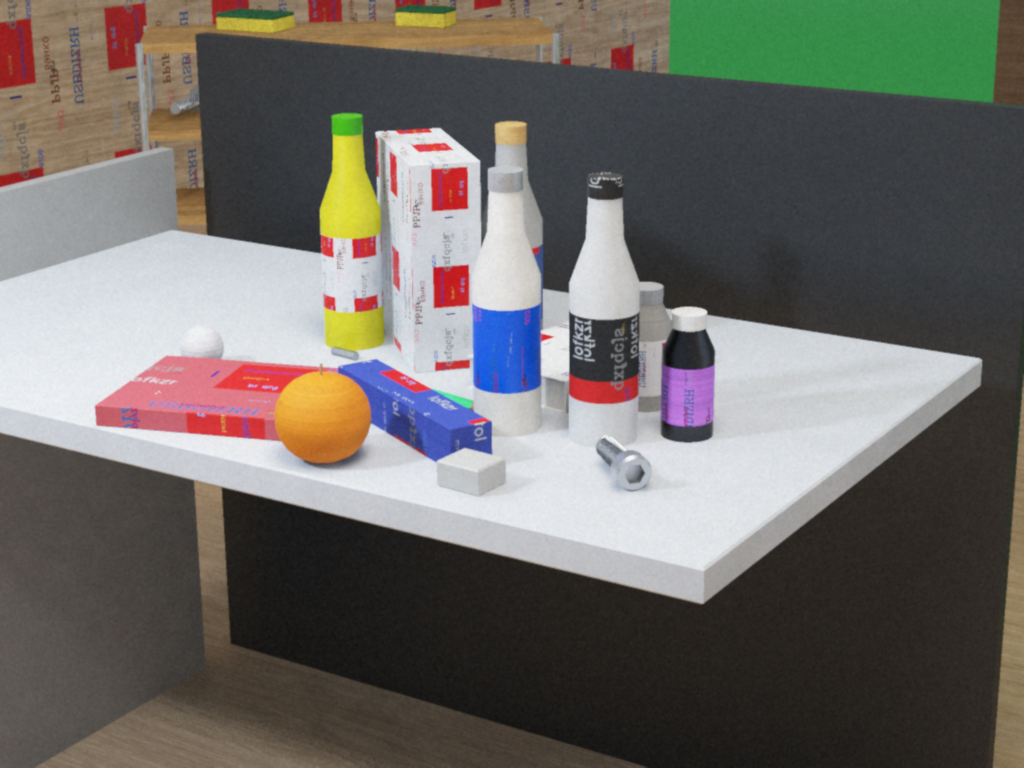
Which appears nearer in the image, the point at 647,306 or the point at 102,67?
the point at 647,306

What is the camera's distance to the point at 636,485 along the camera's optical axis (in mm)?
1566

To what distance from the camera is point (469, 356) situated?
1.82m

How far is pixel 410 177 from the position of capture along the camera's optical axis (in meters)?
1.81

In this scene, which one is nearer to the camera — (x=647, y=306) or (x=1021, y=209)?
(x=647, y=306)

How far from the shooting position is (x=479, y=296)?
1.67 meters

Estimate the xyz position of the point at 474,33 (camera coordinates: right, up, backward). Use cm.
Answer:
(-6.3, 58.4, -323.5)

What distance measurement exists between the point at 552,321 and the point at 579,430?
1.245 feet

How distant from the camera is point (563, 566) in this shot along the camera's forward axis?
1490 millimetres

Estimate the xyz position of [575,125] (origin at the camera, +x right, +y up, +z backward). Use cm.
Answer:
(7.1, 29.0, -218.0)

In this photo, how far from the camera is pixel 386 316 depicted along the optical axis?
1.99m

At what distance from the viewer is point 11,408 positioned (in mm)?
1784

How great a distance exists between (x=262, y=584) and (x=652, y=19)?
4461mm

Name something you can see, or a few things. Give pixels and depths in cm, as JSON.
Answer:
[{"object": "box", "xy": [202, 397], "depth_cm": 174.1}]

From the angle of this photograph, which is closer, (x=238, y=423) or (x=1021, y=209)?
(x=238, y=423)

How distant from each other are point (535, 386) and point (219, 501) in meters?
1.62

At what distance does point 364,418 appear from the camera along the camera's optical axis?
5.305 feet

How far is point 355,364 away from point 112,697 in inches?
35.55
